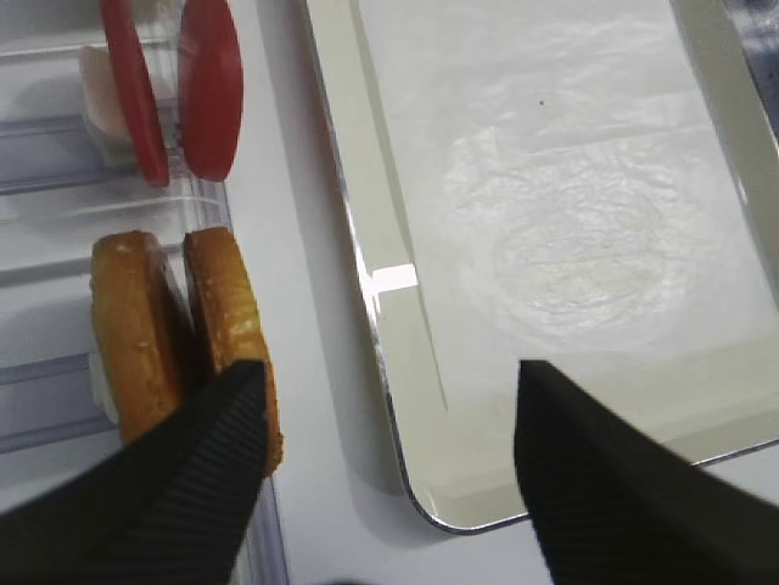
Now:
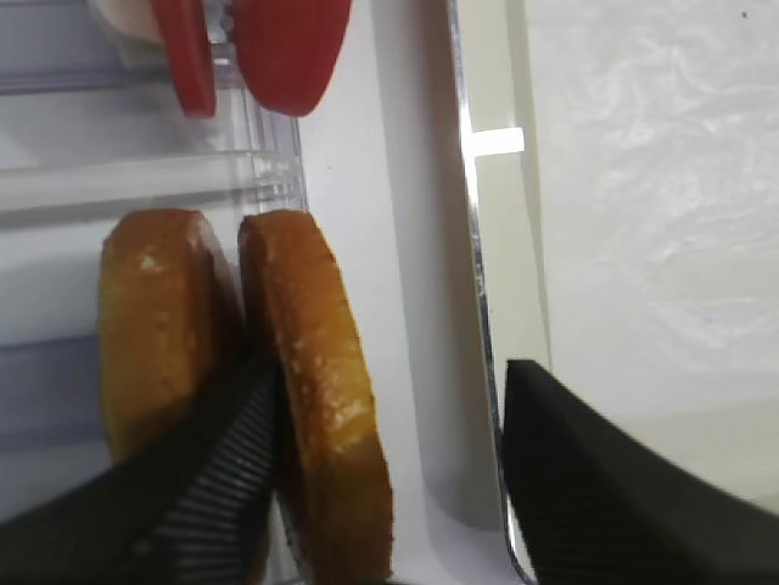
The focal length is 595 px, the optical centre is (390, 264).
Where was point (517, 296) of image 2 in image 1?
[402, 305]
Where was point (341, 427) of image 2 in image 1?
[236, 323]
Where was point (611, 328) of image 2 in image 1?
[476, 324]
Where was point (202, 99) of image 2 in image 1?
[156, 170]
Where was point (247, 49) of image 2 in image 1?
[187, 143]
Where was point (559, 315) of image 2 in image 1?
[435, 317]
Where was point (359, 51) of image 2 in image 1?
[271, 146]
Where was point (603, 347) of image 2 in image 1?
[472, 339]
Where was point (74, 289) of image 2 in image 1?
[68, 322]
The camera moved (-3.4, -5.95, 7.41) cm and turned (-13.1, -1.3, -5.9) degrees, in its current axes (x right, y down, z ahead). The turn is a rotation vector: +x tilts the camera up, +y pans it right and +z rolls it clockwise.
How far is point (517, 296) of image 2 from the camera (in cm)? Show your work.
In image 1: (402, 305)
Lens distortion: small
Corrected for the turn = (402, 305) rotated by (13.1, 1.3, 5.9) degrees = (418, 170)
Shift in y = 170 − 296 = -126 px
Pixels from centre = 170 − 264 = -94 px
Depth = (focal length × move down − pixels from centre × move ahead) / shift = (595 × (-5.95) − (-94) × 7.41) / (-126) = (-3540.25 − (-696.54)) / (-126) = -2843.71 / (-126) = 22.6 cm
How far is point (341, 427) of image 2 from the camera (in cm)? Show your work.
In image 1: (236, 323)
Lens distortion: small
Corrected for the turn = (236, 323) rotated by (13.1, 1.3, 5.9) degrees = (251, 171)
Shift in y = 171 − 427 = -256 px
Pixels from centre = 171 − 264 = -93 px
Depth = (focal length × move down − pixels from centre × move ahead) / shift = (595 × (-5.95) − (-93) × 7.41) / (-256) = (-3540.25 − (-689.13)) / (-256) = -2851.12 / (-256) = 11.1 cm
